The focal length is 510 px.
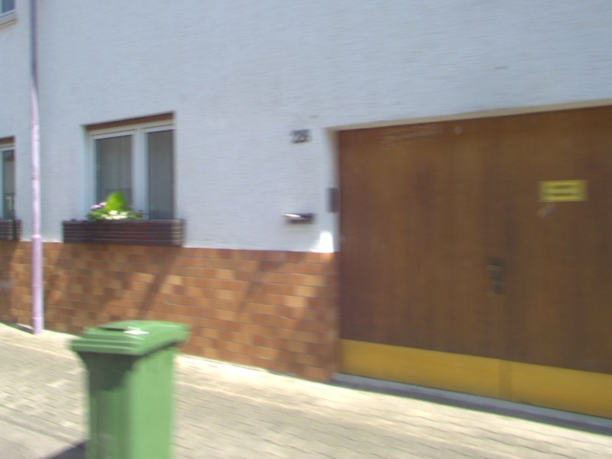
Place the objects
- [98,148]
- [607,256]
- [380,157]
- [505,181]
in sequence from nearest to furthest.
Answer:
[607,256]
[505,181]
[380,157]
[98,148]

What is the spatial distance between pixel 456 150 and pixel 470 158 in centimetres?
13

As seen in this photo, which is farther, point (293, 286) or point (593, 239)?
point (293, 286)

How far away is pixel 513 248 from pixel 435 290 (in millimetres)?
694

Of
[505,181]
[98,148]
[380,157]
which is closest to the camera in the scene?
[505,181]

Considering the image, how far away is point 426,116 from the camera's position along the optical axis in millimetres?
4201

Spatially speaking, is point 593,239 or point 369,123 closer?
point 593,239

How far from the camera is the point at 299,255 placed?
469cm

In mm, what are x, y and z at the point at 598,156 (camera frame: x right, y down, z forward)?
(2121, -515, 3916)

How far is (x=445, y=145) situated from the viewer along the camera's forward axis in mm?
4379

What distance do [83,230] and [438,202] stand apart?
158 inches

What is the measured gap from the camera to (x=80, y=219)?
619 centimetres

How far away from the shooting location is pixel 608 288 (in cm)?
389

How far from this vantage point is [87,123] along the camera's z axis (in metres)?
6.09

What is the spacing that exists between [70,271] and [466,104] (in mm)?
4927

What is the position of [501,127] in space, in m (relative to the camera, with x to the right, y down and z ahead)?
(1.55, -0.78, 4.20)

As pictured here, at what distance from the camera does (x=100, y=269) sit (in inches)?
235

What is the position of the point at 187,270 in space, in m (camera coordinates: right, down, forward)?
(-1.25, 0.41, 5.34)

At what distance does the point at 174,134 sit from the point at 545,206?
156 inches

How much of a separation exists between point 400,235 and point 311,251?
793 millimetres

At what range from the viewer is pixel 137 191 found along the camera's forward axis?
588cm

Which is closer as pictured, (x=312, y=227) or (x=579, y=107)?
(x=579, y=107)

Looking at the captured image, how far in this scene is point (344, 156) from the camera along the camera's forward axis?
479cm
